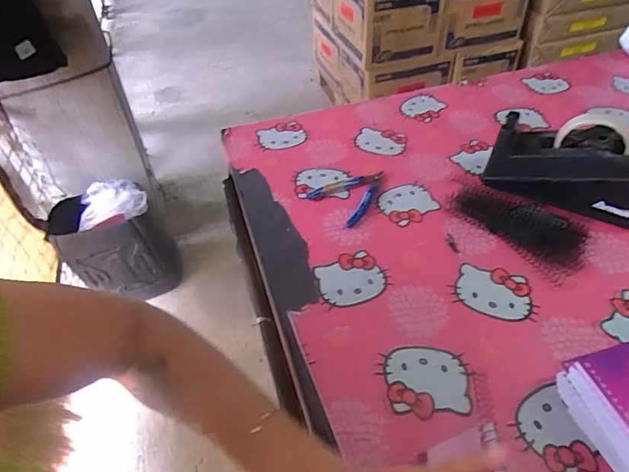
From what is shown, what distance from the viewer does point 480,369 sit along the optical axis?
1.481 ft

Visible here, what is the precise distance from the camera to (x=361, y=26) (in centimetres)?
192.4

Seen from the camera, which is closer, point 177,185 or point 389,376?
point 389,376

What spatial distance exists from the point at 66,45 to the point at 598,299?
1.354 m

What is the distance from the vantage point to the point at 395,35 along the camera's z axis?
6.357 feet

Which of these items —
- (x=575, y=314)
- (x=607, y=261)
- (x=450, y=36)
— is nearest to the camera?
(x=575, y=314)

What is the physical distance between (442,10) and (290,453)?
6.659 ft

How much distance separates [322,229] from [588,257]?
32.8cm

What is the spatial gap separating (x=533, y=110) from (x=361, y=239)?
463 mm

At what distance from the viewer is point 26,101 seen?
4.276 ft

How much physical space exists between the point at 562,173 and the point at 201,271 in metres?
1.302

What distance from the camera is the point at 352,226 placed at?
594 millimetres

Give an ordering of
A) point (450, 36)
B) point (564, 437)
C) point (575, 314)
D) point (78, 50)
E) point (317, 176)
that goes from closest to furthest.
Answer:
point (564, 437) < point (575, 314) < point (317, 176) < point (78, 50) < point (450, 36)

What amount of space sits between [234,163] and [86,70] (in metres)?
0.869

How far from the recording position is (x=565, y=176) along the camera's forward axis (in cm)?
57.2

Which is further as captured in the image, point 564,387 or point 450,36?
point 450,36

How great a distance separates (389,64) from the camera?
201.7 centimetres

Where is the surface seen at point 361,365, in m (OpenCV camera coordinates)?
(0.047, 0.129, 0.459)

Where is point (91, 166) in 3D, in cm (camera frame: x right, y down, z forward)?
(-73.0, -22.9, 151.2)

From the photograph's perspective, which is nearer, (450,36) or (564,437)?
(564,437)

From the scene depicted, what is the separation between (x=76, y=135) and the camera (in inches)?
56.39

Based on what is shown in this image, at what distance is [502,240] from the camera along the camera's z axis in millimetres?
573

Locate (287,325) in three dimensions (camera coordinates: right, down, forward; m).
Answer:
(-0.028, 0.094, 0.488)
